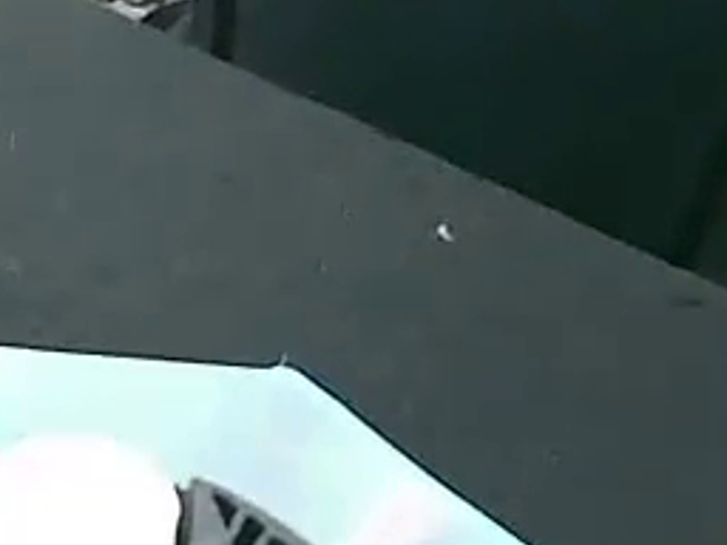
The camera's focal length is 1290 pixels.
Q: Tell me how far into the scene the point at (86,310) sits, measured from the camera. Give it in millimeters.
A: The point at (86,310) sits about 391 mm away.
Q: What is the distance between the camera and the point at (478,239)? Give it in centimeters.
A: Roughly 45.4 cm from the viewpoint.
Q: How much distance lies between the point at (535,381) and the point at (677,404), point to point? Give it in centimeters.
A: Roughly 4.1 cm in a straight line.
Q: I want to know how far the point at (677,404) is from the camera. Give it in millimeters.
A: The camera is 401 mm from the point at (677,404).
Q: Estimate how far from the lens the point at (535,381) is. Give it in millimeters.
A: Roughly 398 mm.
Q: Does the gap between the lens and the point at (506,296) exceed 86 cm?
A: No
